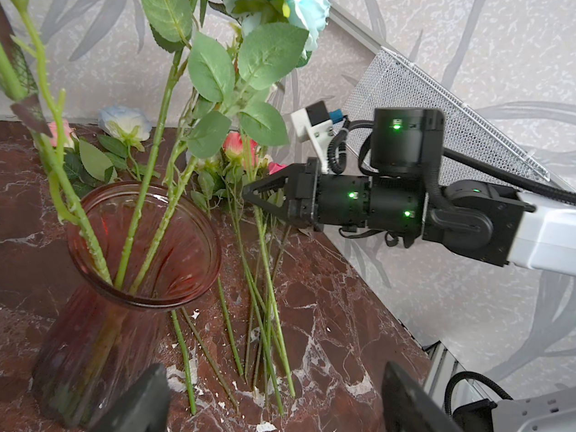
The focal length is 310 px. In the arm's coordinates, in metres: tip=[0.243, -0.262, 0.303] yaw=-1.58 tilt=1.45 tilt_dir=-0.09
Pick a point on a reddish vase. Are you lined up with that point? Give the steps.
Reddish vase: pixel (103, 336)
Spot straight below the gripper: below the picture
Offset right in the picture ≈ -0.055 m
Offset up in the picture ≈ 0.081 m
Picture right, in the arm's axes = (cos(yaw), sin(yaw)) = (cos(-1.58), sin(-1.58)) = (-0.009, -1.000)
Picture up, in the arm's axes = (-sin(yaw), cos(yaw)) = (1.000, -0.009)
Move = offset right · picture right + offset up · picture up = -0.055 · (-0.009, -1.000) + 0.081 · (1.000, -0.009) = (0.081, 0.054) m
Target = tip + move = (0.243, -0.262) + (0.081, 0.054) = (0.324, -0.208) m
Distance to move = √(0.081² + 0.054²) = 0.097 m
Lined up (within 0.02 m)? 0.097 ≥ 0.02, so no
